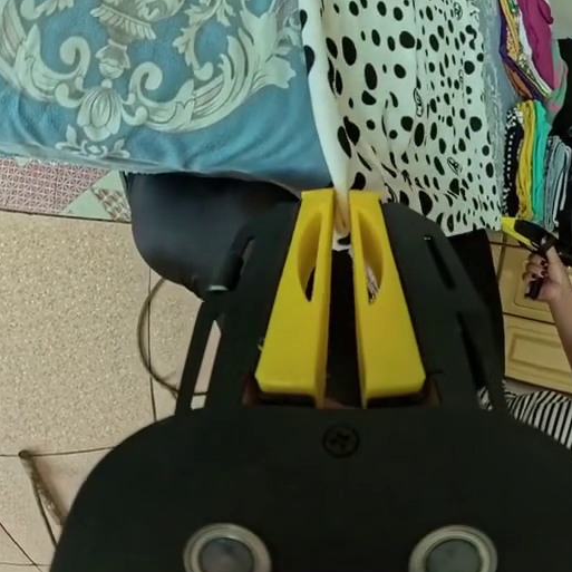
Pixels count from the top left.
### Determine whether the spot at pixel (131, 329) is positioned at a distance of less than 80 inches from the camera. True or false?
True

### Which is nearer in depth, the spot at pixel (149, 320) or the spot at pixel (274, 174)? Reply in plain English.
Weighing the spot at pixel (149, 320) against the spot at pixel (274, 174) for camera distance, the nearer is the spot at pixel (274, 174).

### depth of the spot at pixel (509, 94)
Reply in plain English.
The spot at pixel (509, 94) sits 35.6 inches from the camera.

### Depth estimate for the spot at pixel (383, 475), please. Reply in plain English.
Looking through the camera, the spot at pixel (383, 475) is about 2.0 inches away.

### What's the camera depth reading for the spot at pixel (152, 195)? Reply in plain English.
The distance from the camera to the spot at pixel (152, 195) is 16.5 inches.

